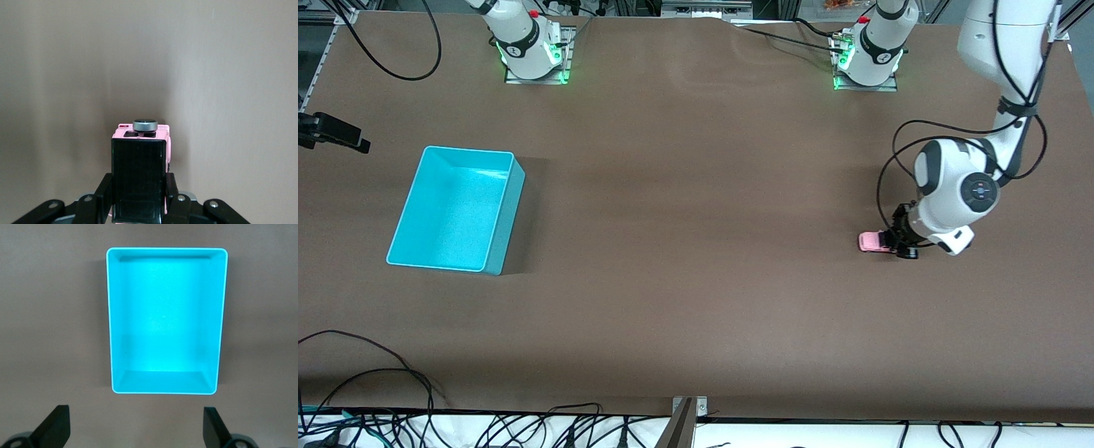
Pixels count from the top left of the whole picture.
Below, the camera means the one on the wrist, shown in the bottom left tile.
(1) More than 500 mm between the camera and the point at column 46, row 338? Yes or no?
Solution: yes
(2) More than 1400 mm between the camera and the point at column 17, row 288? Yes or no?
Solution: no
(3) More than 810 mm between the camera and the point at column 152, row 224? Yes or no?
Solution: no
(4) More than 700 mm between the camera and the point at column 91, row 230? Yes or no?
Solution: no
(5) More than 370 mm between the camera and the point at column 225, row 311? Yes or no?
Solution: yes
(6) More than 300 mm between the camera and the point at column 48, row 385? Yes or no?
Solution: yes
